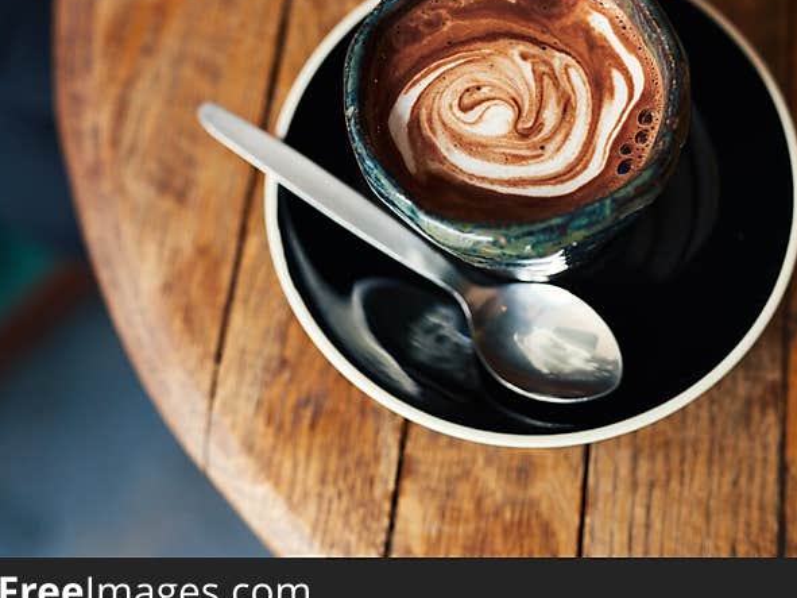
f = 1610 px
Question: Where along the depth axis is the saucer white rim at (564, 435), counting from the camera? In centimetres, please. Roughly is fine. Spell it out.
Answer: forty-one centimetres

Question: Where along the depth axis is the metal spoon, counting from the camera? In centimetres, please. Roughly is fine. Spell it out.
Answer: forty-three centimetres

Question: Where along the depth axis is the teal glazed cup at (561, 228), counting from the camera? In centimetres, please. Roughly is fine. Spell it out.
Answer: thirty-nine centimetres

